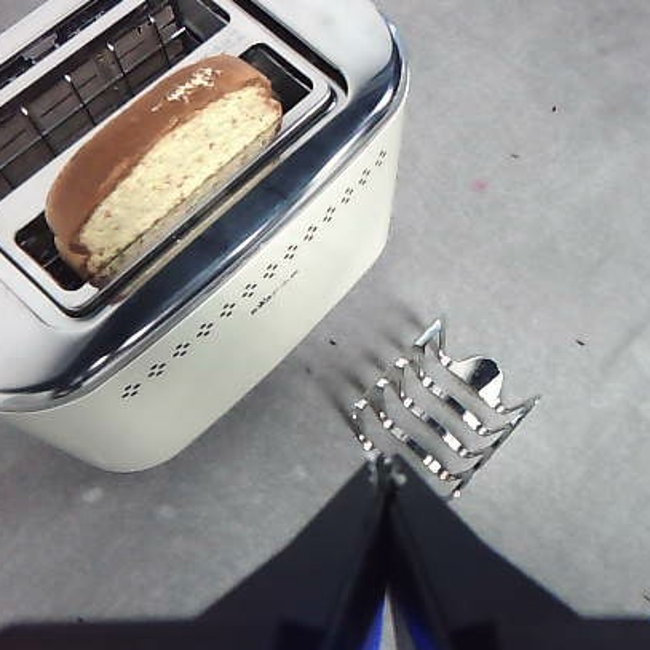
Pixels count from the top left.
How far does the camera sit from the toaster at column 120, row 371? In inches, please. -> Roughly 11.5 in from the viewpoint.
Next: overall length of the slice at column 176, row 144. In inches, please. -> close to 4.0 in
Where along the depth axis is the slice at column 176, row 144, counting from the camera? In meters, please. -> 0.266 m or so.
